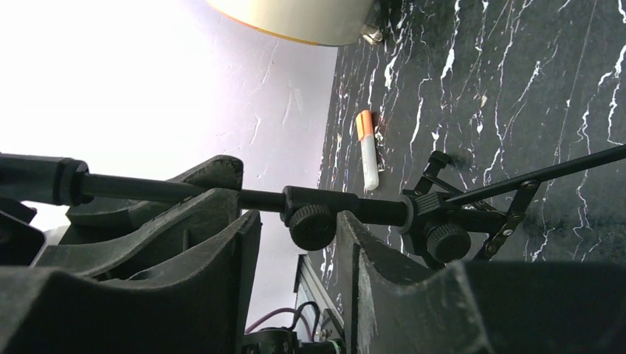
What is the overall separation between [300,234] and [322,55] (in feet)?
1.962

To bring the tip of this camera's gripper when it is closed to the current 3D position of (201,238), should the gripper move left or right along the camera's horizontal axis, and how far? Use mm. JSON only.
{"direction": "left", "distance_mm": 48}

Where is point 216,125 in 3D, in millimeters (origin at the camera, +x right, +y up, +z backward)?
(-197, 112, -648)

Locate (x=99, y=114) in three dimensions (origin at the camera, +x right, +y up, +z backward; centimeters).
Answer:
(-40.6, 12.4, -60.0)

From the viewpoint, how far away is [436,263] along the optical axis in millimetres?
173

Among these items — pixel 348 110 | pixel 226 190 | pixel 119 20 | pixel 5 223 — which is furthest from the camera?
pixel 119 20

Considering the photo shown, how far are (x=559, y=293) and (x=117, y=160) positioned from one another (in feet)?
2.341

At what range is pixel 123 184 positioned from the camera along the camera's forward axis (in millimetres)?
139

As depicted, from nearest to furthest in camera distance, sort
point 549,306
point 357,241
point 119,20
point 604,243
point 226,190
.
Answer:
point 549,306, point 357,241, point 226,190, point 604,243, point 119,20

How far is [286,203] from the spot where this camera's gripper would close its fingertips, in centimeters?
1.3

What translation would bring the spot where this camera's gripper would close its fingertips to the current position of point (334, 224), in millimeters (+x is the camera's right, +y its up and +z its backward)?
(18, -4, -5)

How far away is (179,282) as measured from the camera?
2.53 inches

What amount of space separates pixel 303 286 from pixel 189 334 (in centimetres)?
68.4

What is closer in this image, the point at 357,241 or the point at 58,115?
the point at 357,241

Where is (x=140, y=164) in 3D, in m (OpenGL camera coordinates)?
(-0.341, 0.030, -0.627)

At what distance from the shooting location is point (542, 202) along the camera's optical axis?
0.647 ft

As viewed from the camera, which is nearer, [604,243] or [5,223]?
[604,243]

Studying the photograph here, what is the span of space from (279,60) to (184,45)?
0.184m

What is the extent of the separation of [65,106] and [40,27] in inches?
5.46

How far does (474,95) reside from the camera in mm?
265

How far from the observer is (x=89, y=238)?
185 mm

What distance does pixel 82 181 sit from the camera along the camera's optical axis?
0.133 meters

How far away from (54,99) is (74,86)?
0.041 meters

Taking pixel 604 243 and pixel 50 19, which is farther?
pixel 50 19

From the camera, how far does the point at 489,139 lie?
24.4 cm

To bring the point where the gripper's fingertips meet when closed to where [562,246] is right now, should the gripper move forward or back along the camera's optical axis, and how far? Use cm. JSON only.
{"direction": "forward", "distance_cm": 3.3}

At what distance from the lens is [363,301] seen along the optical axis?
73 mm
